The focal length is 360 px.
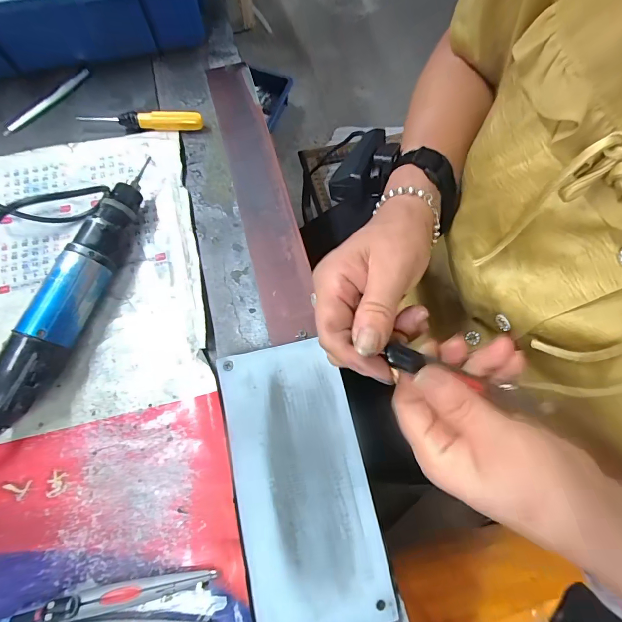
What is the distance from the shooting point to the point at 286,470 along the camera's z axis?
259mm

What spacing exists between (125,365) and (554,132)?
12.92 inches

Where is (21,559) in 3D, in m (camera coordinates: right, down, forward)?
(-0.203, 0.174, 0.249)

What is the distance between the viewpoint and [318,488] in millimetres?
256

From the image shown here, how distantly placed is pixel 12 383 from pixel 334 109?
48.37 inches

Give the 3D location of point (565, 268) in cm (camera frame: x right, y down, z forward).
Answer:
(14.7, -2.5, 20.6)

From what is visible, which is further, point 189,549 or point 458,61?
point 458,61

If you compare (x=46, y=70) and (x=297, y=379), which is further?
(x=46, y=70)

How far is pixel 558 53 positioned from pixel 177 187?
0.302 meters

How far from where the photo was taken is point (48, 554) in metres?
0.249

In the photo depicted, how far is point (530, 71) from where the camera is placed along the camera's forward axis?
0.193 meters

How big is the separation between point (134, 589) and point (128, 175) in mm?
342

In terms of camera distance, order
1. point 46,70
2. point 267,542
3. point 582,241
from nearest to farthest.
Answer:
1. point 582,241
2. point 267,542
3. point 46,70

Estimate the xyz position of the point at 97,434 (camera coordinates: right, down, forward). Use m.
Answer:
(-0.165, 0.095, 0.274)

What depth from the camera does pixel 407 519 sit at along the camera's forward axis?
632 mm

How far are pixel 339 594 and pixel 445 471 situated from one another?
0.123 m

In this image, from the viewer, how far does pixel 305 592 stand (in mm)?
236

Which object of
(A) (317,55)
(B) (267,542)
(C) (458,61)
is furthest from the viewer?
(A) (317,55)

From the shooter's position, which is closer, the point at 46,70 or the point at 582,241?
the point at 582,241

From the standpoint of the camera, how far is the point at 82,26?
14.04 inches

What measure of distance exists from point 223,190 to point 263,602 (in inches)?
13.14

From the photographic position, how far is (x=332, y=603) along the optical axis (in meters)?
0.233

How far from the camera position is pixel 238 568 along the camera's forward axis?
0.241m
